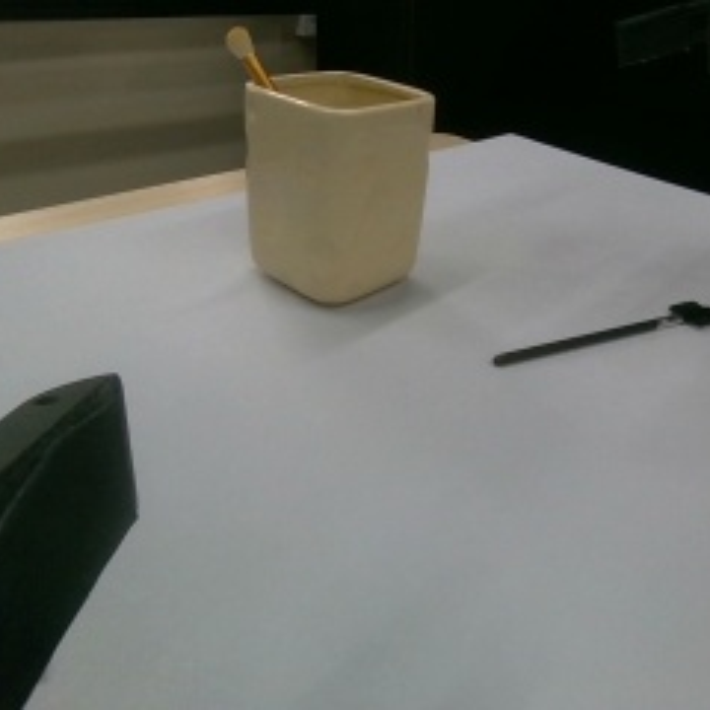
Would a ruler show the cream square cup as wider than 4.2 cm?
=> Yes.
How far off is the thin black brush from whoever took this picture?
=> 36.1 cm.
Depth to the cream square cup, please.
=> 32.2 cm.
